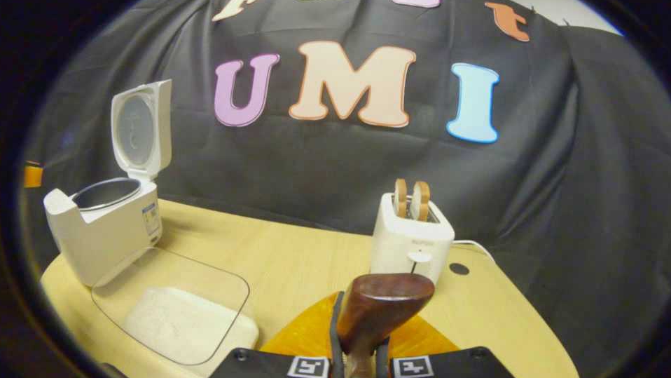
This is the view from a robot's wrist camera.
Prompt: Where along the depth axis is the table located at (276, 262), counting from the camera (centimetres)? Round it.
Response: Roughly 44 cm from the viewpoint.

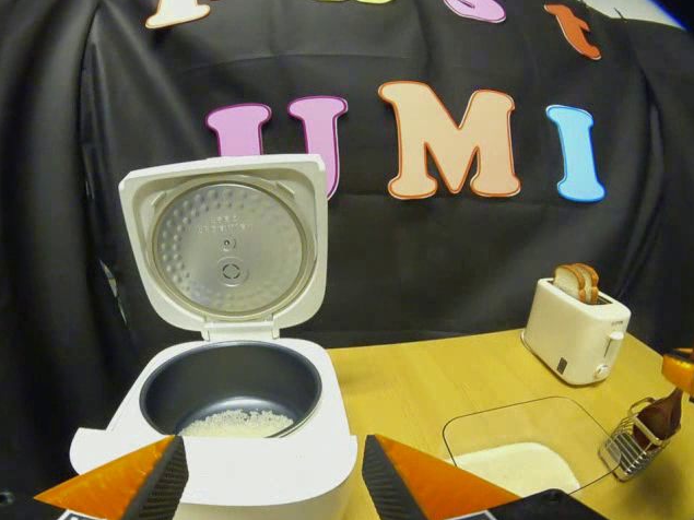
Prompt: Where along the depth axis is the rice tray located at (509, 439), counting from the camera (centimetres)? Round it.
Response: Roughly 38 cm from the viewpoint.

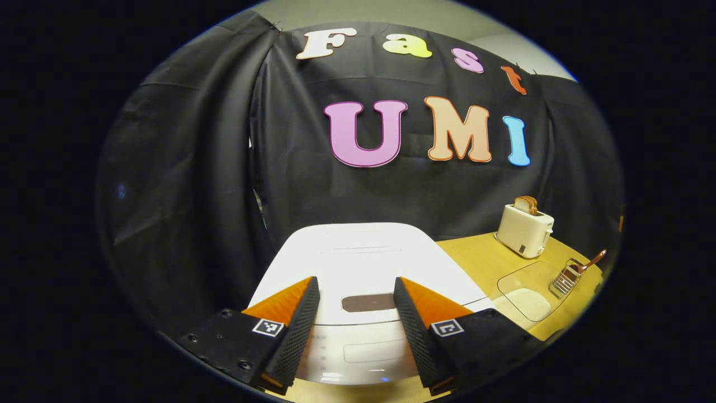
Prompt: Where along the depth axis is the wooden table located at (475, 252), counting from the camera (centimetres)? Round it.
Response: Roughly 49 cm from the viewpoint.

